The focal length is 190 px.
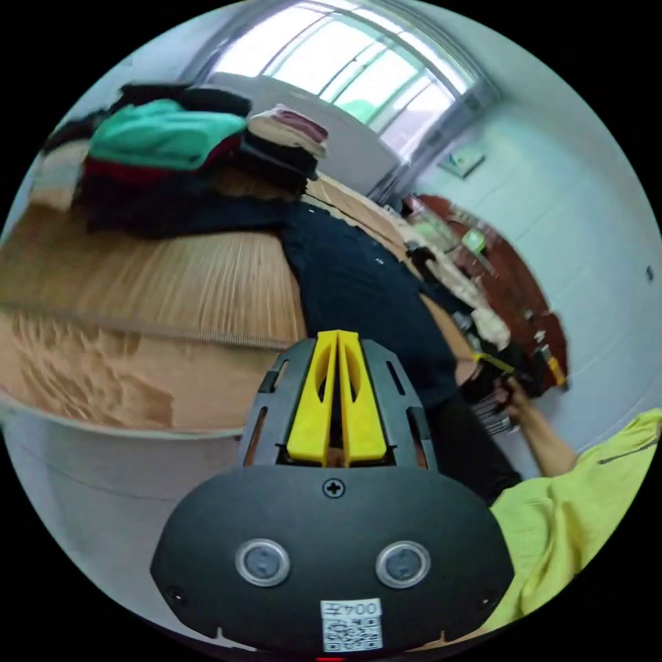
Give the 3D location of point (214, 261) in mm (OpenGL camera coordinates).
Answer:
(-212, 136, -294)

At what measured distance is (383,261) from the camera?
2.513 ft

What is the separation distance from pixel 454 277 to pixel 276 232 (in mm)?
1159

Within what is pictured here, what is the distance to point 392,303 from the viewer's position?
22.07 inches

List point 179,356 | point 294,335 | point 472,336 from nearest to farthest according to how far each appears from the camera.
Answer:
point 179,356, point 294,335, point 472,336

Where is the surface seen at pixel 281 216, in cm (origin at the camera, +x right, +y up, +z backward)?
(-15.5, 36.4, -50.5)

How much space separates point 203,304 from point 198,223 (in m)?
0.22

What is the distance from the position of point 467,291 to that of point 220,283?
1399mm

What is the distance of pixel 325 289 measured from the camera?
0.42 meters

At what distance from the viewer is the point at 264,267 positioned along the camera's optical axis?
35.8 centimetres

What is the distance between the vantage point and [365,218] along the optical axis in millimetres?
1175

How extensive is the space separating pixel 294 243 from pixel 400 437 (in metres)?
0.49

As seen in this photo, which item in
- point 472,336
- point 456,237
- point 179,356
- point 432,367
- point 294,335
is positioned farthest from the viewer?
point 456,237

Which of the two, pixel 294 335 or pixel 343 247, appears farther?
pixel 343 247

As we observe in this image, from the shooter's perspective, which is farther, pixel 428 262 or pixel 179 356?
pixel 428 262

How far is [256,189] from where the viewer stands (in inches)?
21.82

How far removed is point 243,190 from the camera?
504 millimetres

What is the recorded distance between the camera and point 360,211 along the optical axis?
4.013 ft

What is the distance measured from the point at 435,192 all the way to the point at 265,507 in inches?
131.11

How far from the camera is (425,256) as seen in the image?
1.15m

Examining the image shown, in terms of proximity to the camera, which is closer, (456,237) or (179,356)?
(179,356)

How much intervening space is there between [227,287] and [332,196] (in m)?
1.12

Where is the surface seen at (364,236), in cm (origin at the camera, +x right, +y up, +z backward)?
(14.5, 47.1, -83.2)
